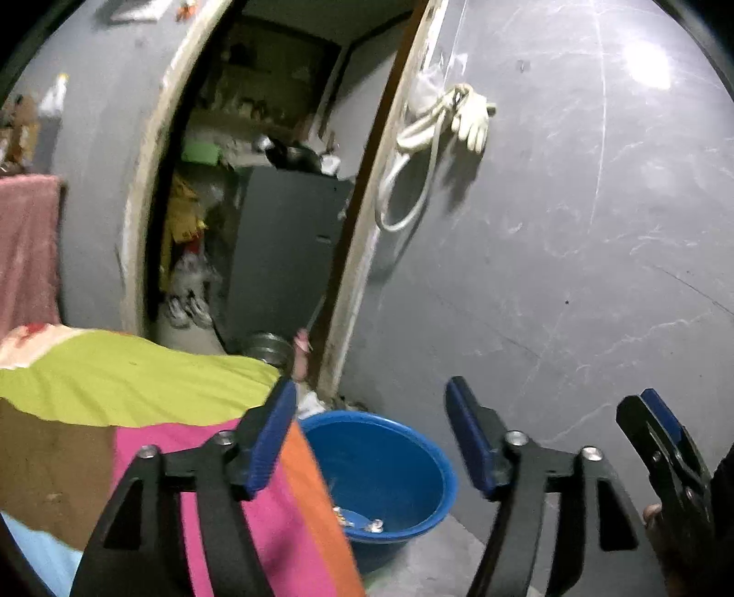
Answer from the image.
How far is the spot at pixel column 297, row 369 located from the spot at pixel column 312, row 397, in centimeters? It's about 14.3 cm.
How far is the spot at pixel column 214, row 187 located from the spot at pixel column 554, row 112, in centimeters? It's about 175.9 cm.
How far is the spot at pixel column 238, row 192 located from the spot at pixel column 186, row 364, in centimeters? It's about 94.8 cm.
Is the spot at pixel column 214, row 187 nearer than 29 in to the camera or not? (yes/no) No
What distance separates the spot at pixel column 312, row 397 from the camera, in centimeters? Depth: 106.8 cm.
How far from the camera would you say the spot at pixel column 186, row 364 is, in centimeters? 29.9 cm.
